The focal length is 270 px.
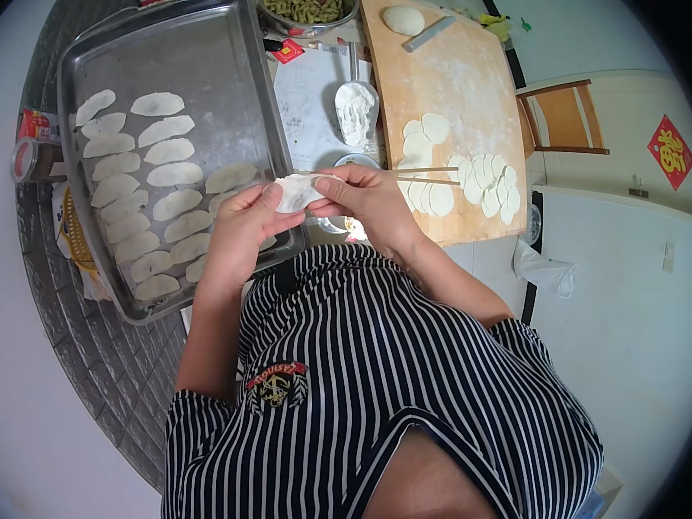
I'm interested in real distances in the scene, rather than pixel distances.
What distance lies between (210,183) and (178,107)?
0.167 metres

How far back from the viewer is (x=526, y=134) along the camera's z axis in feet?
3.799

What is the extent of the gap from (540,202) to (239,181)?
2.413 m

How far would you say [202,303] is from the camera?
10.58 inches

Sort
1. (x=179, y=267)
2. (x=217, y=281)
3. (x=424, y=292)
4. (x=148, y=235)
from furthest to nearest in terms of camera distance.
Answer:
(x=179, y=267) > (x=148, y=235) > (x=424, y=292) > (x=217, y=281)

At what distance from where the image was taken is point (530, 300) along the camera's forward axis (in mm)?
2161

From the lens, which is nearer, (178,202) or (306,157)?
(178,202)

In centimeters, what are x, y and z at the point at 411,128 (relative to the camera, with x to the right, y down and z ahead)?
(15.7, -29.9, 54.4)

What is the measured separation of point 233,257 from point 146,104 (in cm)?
37.0

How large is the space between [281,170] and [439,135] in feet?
1.272

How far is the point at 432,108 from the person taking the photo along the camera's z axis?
21.52 inches

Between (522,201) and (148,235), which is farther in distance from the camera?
(522,201)

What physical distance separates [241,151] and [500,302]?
509 millimetres

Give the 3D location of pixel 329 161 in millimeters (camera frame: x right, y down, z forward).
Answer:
(-33, -213, 551)

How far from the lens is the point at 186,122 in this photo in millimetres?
369

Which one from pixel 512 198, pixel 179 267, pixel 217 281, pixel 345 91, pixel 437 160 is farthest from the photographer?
pixel 512 198

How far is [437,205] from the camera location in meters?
0.613

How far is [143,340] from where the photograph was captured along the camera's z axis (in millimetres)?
687

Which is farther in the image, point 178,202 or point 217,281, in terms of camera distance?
point 178,202

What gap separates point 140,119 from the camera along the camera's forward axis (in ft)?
1.050

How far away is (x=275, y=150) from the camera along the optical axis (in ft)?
1.515

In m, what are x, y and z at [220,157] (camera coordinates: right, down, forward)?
(-0.230, -0.194, 0.429)

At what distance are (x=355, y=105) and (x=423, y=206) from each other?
0.920 ft
